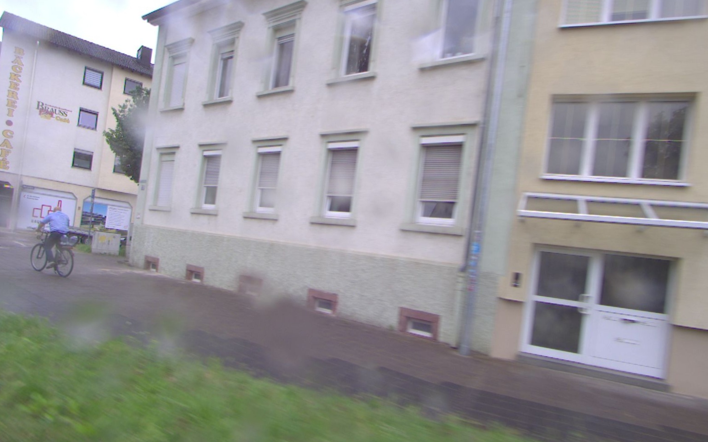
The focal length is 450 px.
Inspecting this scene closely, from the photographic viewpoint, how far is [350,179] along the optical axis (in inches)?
434

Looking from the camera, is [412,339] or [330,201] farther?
[330,201]

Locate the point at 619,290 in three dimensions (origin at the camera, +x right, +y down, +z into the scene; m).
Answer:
(4.56, 1.15, 7.77)

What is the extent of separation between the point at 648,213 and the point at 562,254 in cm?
144

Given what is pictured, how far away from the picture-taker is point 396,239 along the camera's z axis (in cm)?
985

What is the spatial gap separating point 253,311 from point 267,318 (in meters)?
0.70

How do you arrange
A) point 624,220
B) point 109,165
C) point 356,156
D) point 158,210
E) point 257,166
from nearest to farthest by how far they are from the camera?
point 624,220, point 356,156, point 257,166, point 158,210, point 109,165

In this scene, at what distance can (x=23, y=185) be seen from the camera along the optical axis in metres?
29.5

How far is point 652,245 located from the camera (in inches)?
295

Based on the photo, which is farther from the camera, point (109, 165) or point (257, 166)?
point (109, 165)

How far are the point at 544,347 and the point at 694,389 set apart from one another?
2.24 meters

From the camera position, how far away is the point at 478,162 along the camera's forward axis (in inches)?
350

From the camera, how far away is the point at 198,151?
48.6 feet

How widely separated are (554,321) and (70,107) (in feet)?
111

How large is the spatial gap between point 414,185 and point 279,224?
4.08 m

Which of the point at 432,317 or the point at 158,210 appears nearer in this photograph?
the point at 432,317

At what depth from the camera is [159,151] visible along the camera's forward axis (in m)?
16.3

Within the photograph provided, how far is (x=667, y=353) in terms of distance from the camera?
7387 millimetres

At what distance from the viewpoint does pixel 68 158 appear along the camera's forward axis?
31.2m

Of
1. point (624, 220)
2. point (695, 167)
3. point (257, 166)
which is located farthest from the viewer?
point (257, 166)

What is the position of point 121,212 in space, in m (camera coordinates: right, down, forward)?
(-17.17, -0.59, 33.32)

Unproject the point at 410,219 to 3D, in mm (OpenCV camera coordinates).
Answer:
(1202, -28, 9718)

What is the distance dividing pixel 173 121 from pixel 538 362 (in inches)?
541
